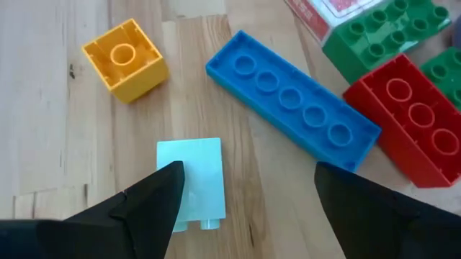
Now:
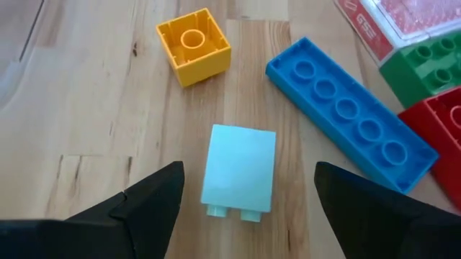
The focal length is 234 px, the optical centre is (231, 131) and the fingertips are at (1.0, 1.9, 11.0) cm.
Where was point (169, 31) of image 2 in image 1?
[98, 49]
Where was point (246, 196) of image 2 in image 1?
[201, 207]
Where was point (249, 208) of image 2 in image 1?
[207, 218]
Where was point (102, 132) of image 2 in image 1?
[52, 165]
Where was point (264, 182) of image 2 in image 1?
[216, 190]
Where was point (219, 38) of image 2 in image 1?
[150, 49]
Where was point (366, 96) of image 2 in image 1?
[308, 81]
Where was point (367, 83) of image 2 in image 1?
[312, 65]
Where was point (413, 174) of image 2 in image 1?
[359, 153]
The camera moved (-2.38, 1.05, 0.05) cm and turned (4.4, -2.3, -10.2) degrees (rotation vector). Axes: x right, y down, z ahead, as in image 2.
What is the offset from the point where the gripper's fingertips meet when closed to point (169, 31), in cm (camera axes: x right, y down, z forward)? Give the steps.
Same point in image 1: (98, 49)
Lens distortion: small
Without the rotation = (98, 49) rotated by (-4.4, 2.3, 10.2) degrees = (128, 50)
Disparity in x = 128 - 169 = -41 px
Pixels from centre = 128 - 231 = -103 px
Depth = (focal length × move right - pixels from centre × move ahead) / disparity = (234 × (-2.38) - (-103) × 0.05) / (-41) = (-556.92 - (-5.15)) / (-41) = -551.77 / (-41) = 13.5 cm
Right of the camera = (x - centre x) × depth / focal length = (169 - 231) × 13.5 / 234 = -3.6 cm
Down from the camera = (y - centre y) × depth / focal length = (31 - 131) × 13.5 / 234 = -5.8 cm
Offset = (right, down, depth) - fingertips = (-3.6, -5.8, 13.5) - (1.0, 1.9, 11.0) = (-4.6, -7.7, 2.5) cm
Is that point where the fingertips would close? no
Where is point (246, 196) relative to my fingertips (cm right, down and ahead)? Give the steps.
Same point in image 1: (201, 207)
Lens distortion: small
Without the rotation = (201, 207) rotated by (-4.4, 2.3, 10.2) degrees = (195, 221)
Disparity in x = 195 - 246 = -51 px
Pixels from centre = 195 - 231 = -36 px
Depth = (focal length × move right - pixels from centre × move ahead) / disparity = (234 × (-2.38) - (-36) × 0.05) / (-51) = (-556.92 - (-1.8)) / (-51) = -555.12 / (-51) = 10.9 cm
Right of the camera = (x - centre x) × depth / focal length = (246 - 231) × 10.9 / 234 = 0.7 cm
Down from the camera = (y - centre y) × depth / focal length = (196 - 131) × 10.9 / 234 = 3.0 cm
Offset = (right, down, depth) - fingertips = (0.7, 3.0, 10.9) - (1.0, 1.9, 11.0) = (-0.3, 1.1, -0.1) cm
Is that point where the fingertips would close? maybe
